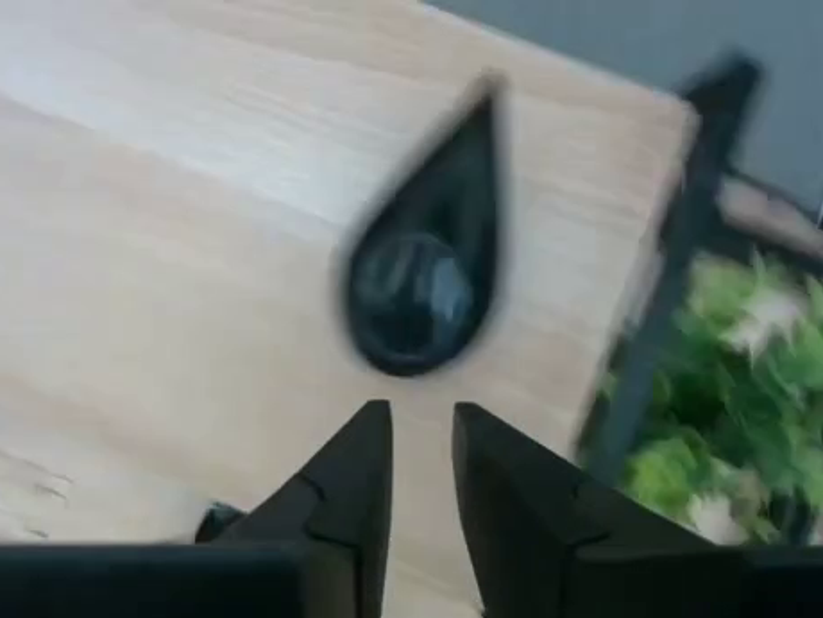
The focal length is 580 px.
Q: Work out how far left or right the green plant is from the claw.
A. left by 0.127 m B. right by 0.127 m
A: B. right by 0.127 m
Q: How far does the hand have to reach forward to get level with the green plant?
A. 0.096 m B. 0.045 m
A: A. 0.096 m
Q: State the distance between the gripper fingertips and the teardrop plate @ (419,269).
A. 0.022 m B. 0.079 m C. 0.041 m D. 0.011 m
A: B. 0.079 m
